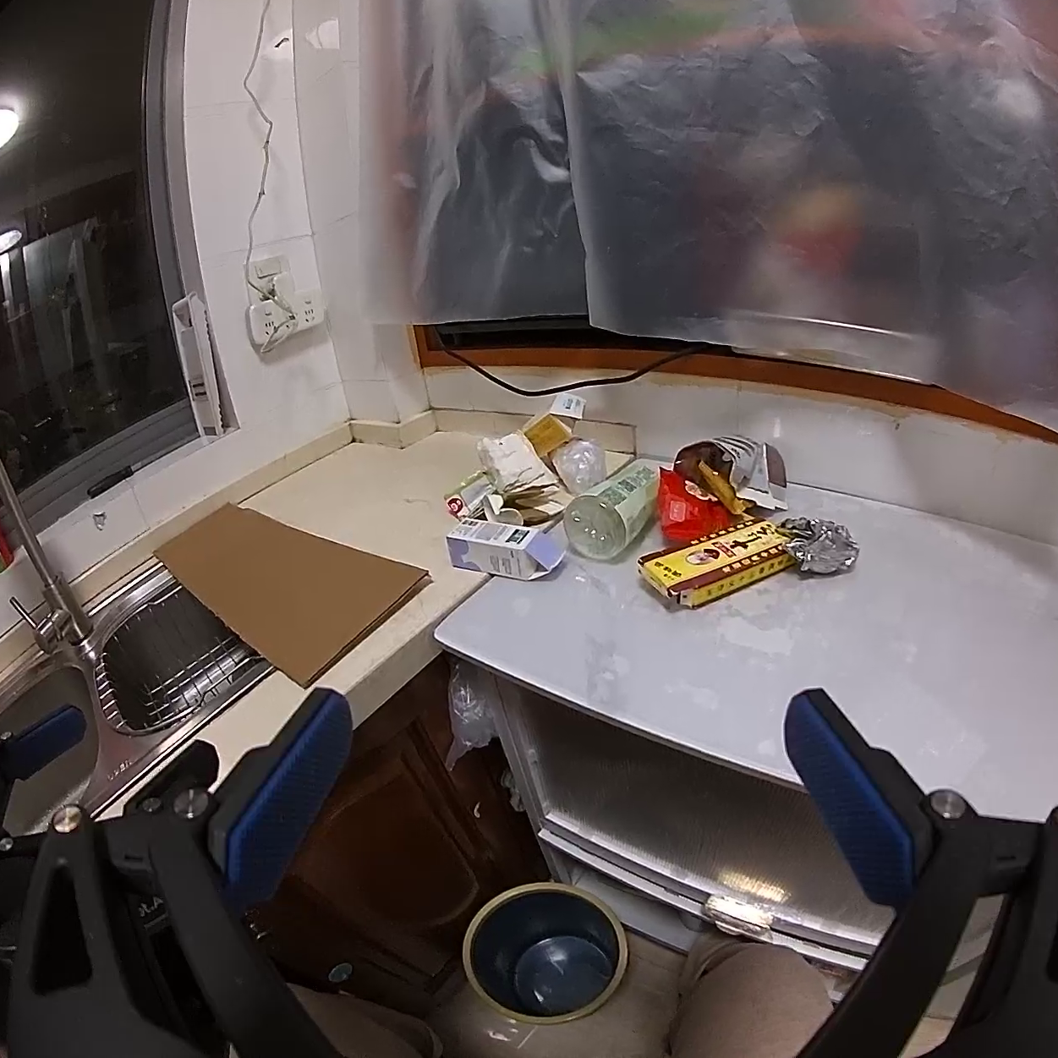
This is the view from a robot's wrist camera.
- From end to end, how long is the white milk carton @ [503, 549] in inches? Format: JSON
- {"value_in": 4.5}
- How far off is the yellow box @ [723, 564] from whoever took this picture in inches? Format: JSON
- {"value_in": 16.7}
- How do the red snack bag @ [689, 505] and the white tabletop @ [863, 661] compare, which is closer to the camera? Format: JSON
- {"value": "white tabletop"}
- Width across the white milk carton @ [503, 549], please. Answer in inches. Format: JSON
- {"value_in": 2.0}
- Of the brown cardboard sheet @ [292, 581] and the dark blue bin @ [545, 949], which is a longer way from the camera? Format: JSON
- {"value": "dark blue bin"}
